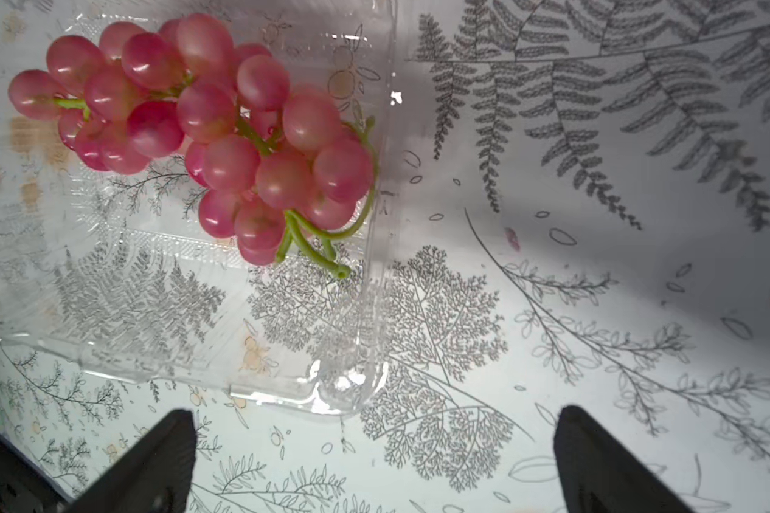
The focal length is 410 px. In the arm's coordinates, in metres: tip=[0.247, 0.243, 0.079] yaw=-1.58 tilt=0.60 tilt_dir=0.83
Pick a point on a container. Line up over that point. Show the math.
Container: pixel (45, 254)
Where the gripper would land: (454, 327)
Error right in the image ≈ -0.287 m
Error up in the image ≈ -0.003 m
Image right, in the arm's axes = (cos(yaw), sin(yaw)) = (cos(-1.58), sin(-1.58)) = (-0.009, -1.000)
Image up, in the arm's axes = (-sin(yaw), cos(yaw)) = (1.000, -0.009)
Move = error right × image right + error up × image up = -0.287 × (-0.009, -1.000) + (-0.003) × (1.000, -0.009) = (0.000, 0.287) m
Target = tip + move = (0.247, 0.243) + (0.000, 0.287) = (0.247, 0.530) m
Distance to move = √(0.000² + 0.287²) = 0.287 m
Lined up to begin with (within 0.02 m)? 0.287 ≥ 0.02, so no
